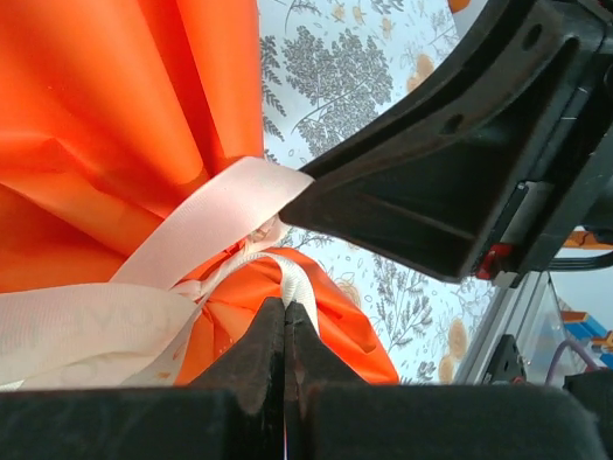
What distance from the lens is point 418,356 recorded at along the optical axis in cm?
38.9

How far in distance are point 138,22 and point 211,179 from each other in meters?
0.063

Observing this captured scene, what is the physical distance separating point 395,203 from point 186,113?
3.41 inches

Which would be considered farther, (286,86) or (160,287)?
(286,86)

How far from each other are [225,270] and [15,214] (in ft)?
0.256

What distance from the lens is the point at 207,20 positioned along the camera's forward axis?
164 mm

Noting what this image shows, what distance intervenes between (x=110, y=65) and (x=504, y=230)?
5.59 inches

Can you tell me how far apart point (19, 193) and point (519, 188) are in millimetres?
157

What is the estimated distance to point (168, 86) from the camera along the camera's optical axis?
0.476 ft

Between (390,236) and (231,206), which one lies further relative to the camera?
(390,236)

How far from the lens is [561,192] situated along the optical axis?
154mm

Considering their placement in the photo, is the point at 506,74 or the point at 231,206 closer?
the point at 506,74

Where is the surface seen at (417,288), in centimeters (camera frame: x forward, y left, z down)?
(40.3, -9.7, 5.2)

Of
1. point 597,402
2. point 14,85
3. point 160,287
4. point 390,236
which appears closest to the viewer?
point 14,85

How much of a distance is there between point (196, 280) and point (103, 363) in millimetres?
46

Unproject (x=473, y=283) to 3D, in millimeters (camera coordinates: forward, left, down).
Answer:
(494, -177, 57)

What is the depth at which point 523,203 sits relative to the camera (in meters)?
0.162

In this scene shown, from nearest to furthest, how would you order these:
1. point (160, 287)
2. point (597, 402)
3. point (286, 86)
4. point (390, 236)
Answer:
point (160, 287) < point (390, 236) < point (286, 86) < point (597, 402)

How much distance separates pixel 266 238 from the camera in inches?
7.96

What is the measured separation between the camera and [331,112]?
0.345 m

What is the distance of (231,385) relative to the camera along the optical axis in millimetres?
77

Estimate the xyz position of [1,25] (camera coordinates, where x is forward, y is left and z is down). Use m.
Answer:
(0.120, 0.082, -0.055)

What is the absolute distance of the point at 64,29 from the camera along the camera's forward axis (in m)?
0.116
